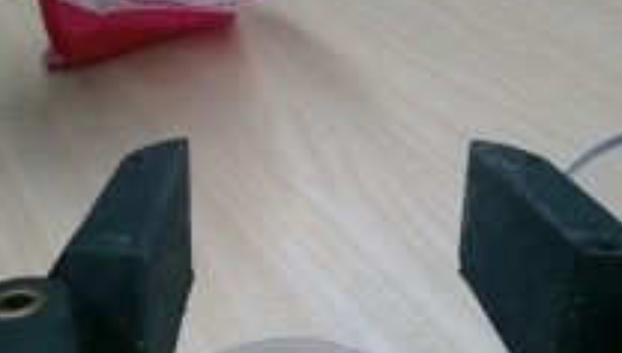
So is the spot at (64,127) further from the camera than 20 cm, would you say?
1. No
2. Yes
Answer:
2
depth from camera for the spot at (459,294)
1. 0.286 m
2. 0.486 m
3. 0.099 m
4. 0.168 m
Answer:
1
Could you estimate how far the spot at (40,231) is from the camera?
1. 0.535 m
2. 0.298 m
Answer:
2
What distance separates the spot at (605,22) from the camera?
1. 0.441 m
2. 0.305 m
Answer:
1
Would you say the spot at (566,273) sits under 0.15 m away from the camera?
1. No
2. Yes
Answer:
2
